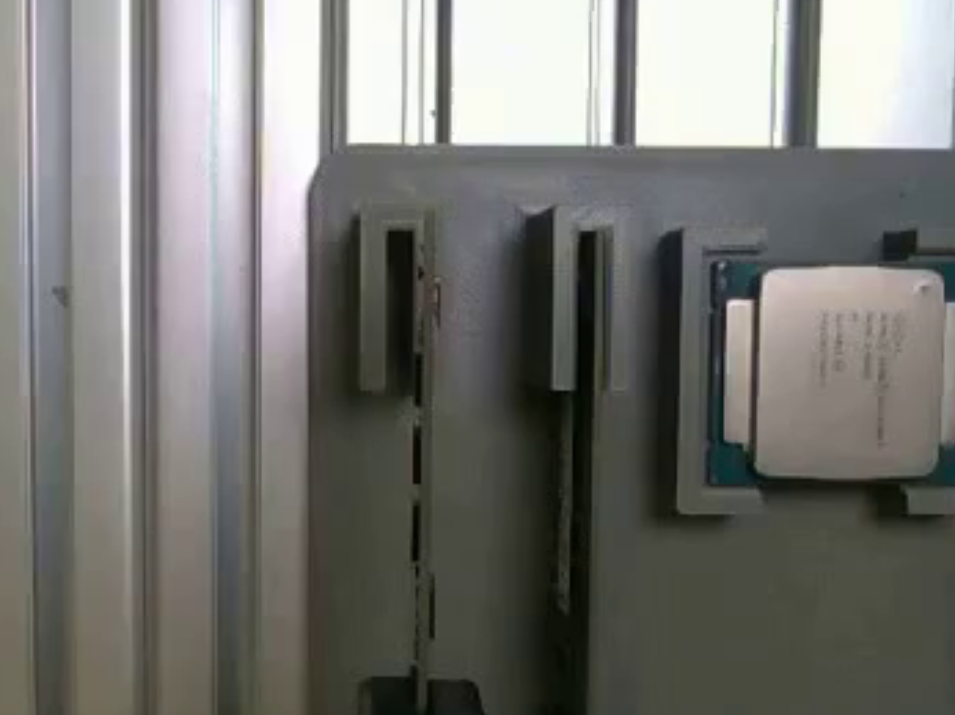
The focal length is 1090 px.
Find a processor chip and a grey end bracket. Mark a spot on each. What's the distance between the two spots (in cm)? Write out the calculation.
Processor chip: at (851, 339), depth ≈ 21.2 cm
Grey end bracket: at (692, 246), depth ≈ 21.4 cm
Difference across the image ≈ 3.6 cm
Depth difference = 21.4 - 21.2 = 0.2 cm
Total distance = sqrt(difference across the image^2 + depth difference^2) = sqrt(3.6^2 + 0.2^2) = 3.6 cm
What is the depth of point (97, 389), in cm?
23.3
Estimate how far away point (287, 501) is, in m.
0.233
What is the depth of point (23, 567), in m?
0.235
